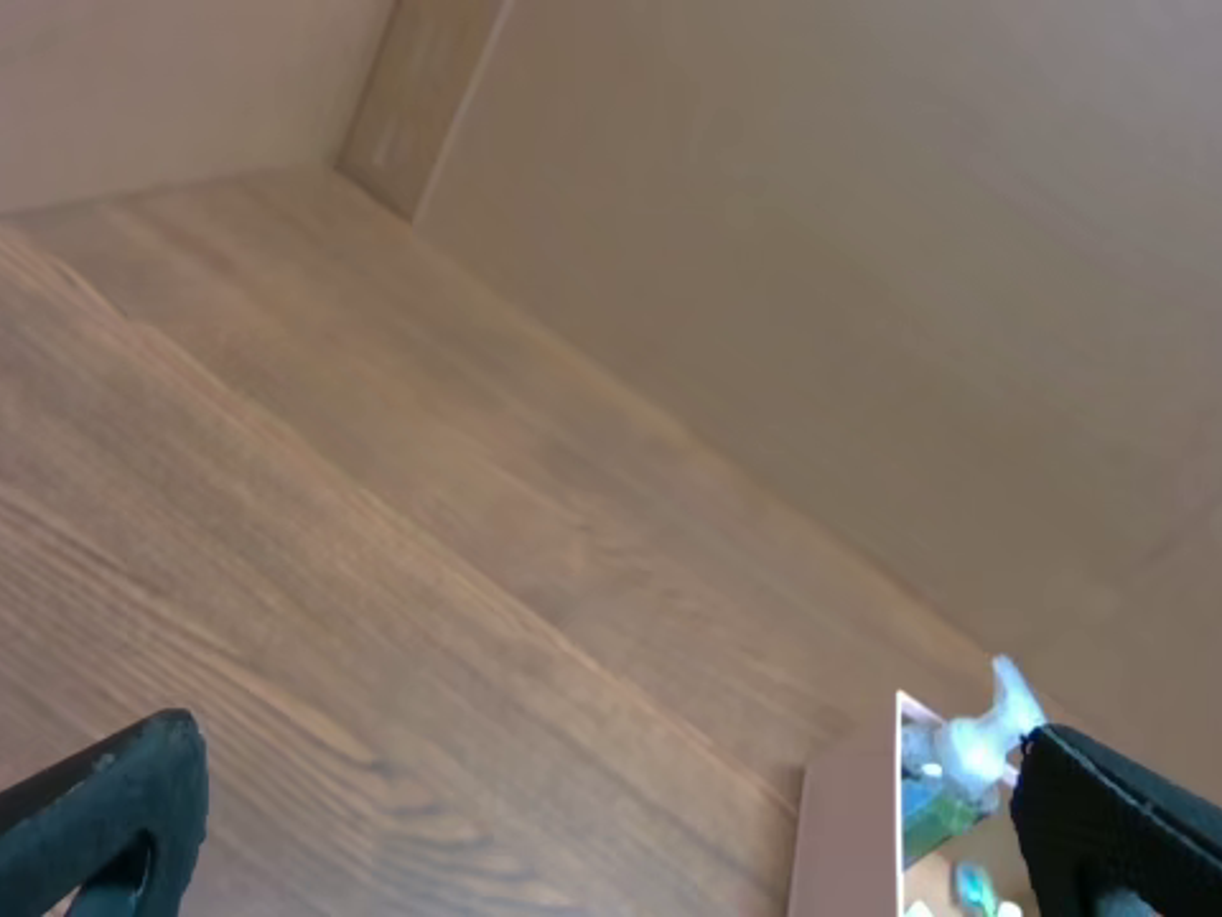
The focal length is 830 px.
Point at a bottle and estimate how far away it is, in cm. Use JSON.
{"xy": [953, 755], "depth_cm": 51.2}
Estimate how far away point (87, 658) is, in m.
0.41
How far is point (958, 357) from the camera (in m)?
0.78
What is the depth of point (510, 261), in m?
0.89
